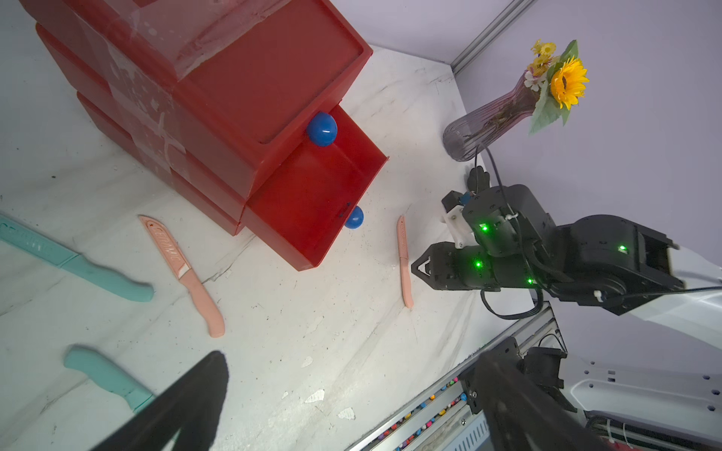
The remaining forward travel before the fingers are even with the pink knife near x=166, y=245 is 21 centimetres.
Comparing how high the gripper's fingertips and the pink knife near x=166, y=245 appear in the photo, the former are lower.
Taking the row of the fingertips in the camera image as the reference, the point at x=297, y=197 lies above it.
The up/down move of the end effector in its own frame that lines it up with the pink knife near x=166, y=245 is 8 centimetres down.
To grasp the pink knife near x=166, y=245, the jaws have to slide left.
